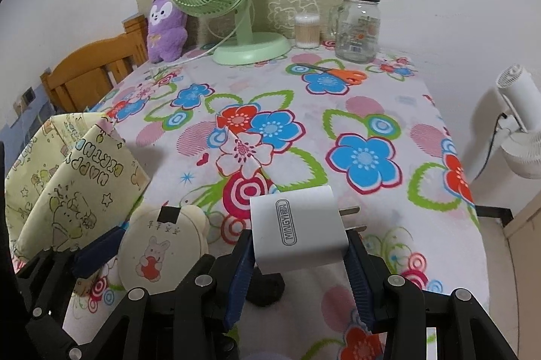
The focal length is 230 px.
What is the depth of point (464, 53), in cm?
42.6
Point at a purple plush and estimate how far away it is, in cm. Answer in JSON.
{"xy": [166, 39], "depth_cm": 42.5}
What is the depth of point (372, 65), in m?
0.394
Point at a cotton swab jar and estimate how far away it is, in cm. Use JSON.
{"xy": [306, 22], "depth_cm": 40.5}
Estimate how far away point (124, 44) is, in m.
0.485
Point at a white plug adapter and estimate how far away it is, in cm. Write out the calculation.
Location: (298, 229)
Opposite edges: (253, 236), (342, 222)
Apparent size = sqrt((342 - 253)^2 + (236 - 222)^2) = 90 px
Physical size ≈ 4.4 cm
Distance = focal length * physical size / apparent size = 230 * 4.4 / 90 = 11.2 cm
